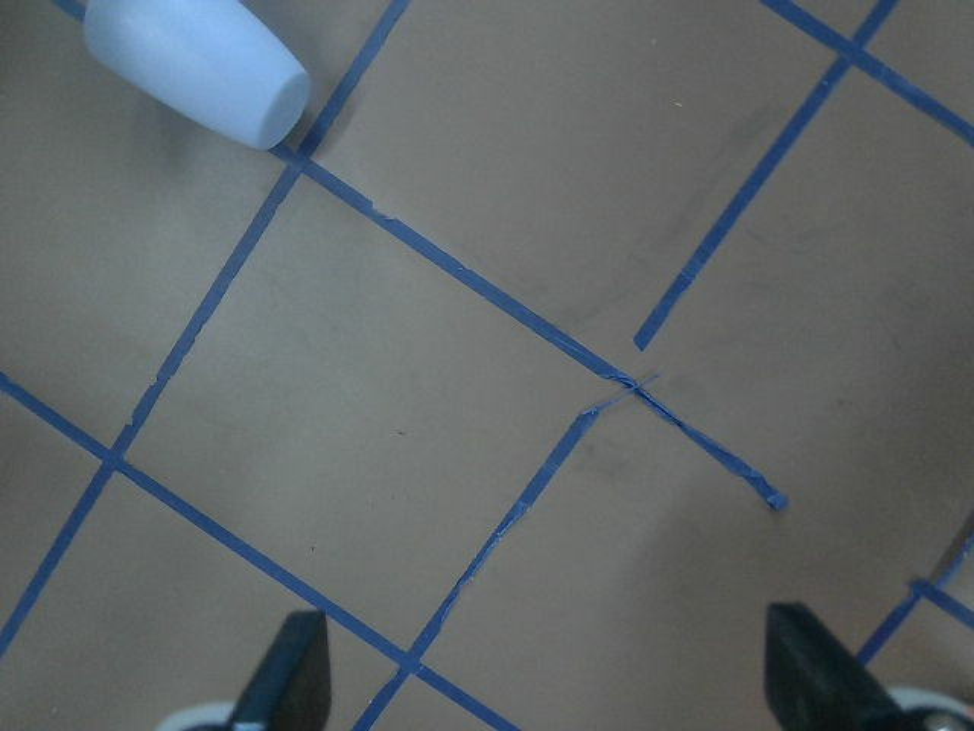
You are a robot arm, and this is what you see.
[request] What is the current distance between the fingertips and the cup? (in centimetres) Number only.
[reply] 36.0
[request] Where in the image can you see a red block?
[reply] Not in frame.
